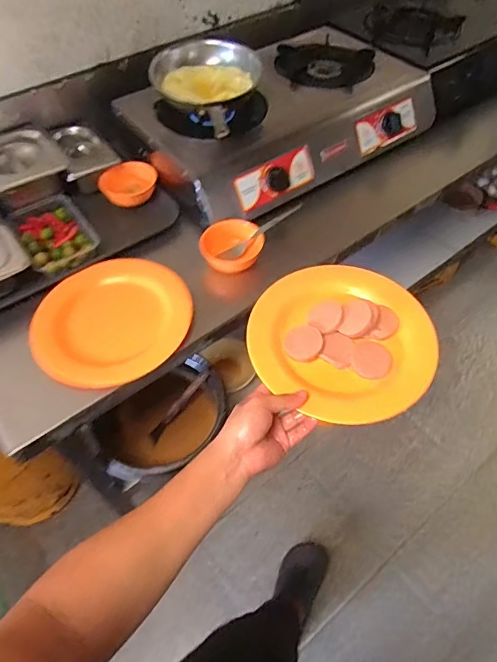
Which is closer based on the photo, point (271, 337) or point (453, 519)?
point (271, 337)

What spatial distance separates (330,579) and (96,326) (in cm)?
99.7

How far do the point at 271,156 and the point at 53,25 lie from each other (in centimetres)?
48.4

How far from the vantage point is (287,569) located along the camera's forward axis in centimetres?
117.7

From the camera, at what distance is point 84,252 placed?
0.77 m

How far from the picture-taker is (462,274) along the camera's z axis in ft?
5.82

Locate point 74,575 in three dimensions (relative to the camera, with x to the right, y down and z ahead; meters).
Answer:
(-0.144, 0.203, 0.370)

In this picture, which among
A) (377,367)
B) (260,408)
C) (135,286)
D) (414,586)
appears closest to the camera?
(260,408)

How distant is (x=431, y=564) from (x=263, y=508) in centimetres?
49.6

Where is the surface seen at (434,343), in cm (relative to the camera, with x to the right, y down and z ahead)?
(23.8, 1.6, 57.5)

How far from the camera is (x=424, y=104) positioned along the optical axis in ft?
3.08

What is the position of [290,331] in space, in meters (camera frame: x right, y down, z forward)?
(0.056, 0.000, 0.598)

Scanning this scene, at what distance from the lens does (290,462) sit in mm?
1419

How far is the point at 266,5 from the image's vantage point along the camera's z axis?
103.0cm

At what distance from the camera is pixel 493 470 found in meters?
1.40

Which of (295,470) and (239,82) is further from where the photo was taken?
(295,470)

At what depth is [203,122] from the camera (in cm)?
79.7

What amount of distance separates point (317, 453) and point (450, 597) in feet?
1.69

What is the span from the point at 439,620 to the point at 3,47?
165.2 cm

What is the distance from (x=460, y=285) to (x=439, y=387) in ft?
1.52

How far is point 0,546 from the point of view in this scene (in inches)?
49.51

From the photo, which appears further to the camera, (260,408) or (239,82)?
(239,82)

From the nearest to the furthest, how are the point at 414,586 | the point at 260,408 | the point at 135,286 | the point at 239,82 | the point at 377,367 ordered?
the point at 260,408 → the point at 377,367 → the point at 135,286 → the point at 239,82 → the point at 414,586
